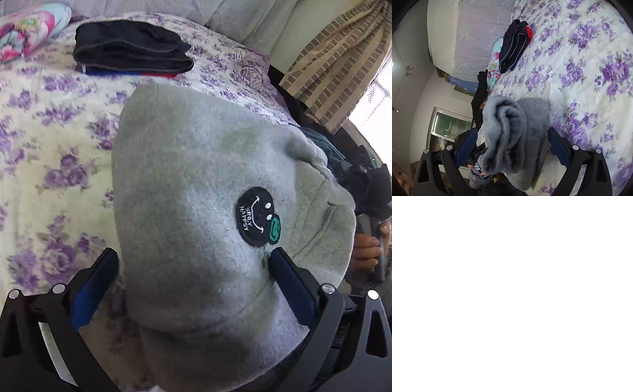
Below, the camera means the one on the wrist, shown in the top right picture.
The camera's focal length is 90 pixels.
Between the pants at 512,128 and the spot at 573,45, the distance is 18 centimeters.
The distance from the camera to the pants at 512,128 comes out to 11 centimeters.
Of the spot at 573,45 and the spot at 463,71, the more remote from the camera is the spot at 463,71.
The straight-line distance between the spot at 536,113 and the spot at 532,24 is 48 centimeters.
For the spot at 515,140 versus the spot at 518,89, closer to the camera is the spot at 515,140.
Measured from the camera, the closer of the spot at 532,24 and the spot at 538,33 is the spot at 538,33.
